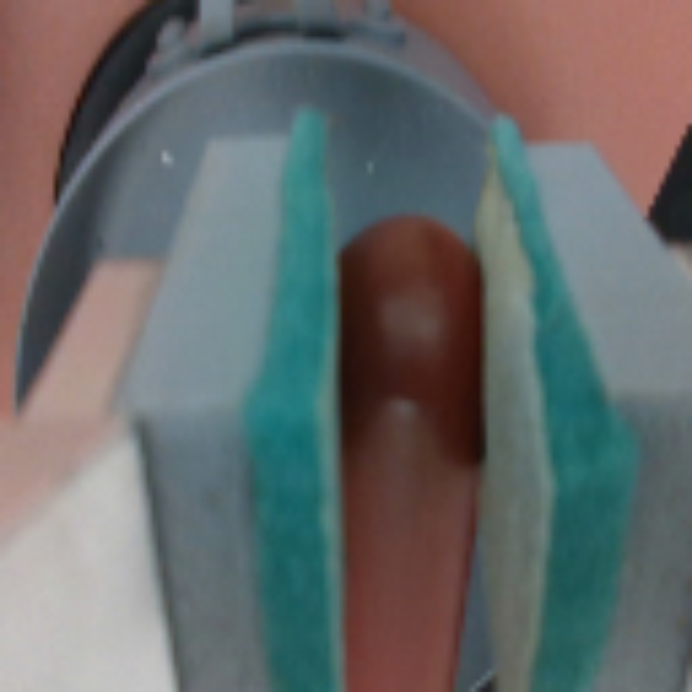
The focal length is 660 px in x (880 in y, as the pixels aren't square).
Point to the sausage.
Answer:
[408,408]

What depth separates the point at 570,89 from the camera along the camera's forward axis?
0.17m

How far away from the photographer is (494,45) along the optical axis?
0.16 m

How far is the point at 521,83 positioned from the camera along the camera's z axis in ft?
0.54

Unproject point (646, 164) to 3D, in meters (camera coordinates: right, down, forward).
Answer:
(0.077, -0.036, 0.170)

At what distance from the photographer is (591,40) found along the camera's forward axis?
0.16 m

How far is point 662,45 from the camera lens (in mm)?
162

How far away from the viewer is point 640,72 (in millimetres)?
164

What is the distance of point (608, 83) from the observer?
0.538 feet

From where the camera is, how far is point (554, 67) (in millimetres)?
163
